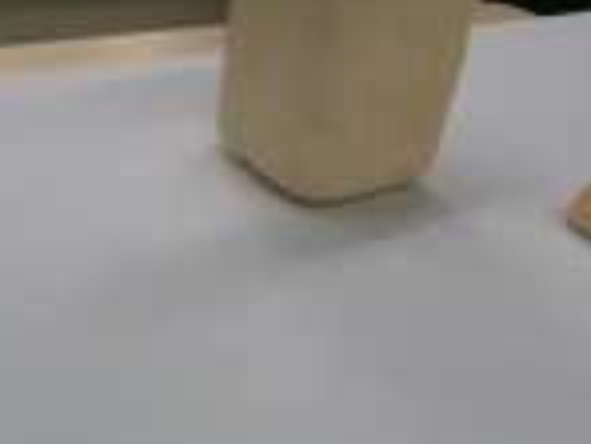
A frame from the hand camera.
Question: What's the distance to point x=5, y=26 from the camera position?
[A] 159.0 centimeters [B] 287.7 centimeters [C] 520.6 centimeters
Answer: [A]

Question: depth of point x=337, y=70
[A] 34.1 centimeters [B] 17.3 centimeters
Answer: [A]

Question: So how far away from us is point x=133, y=166 in this picture?
[A] 38.0 centimeters [B] 72.3 centimeters
Answer: [A]

Question: how far away is point x=481, y=354 from the camera in this shot
[A] 30.2 centimeters [B] 13.8 centimeters
Answer: [A]

Question: Please tell me the depth of point x=381, y=38 as seen from the camera.
[A] 126.3 centimeters [B] 17.6 centimeters [C] 65.5 centimeters [D] 34.0 centimeters
Answer: [D]

Question: What's the depth of point x=481, y=374 in this frame?
[A] 92.9 centimeters [B] 52.2 centimeters [C] 29.3 centimeters
Answer: [C]

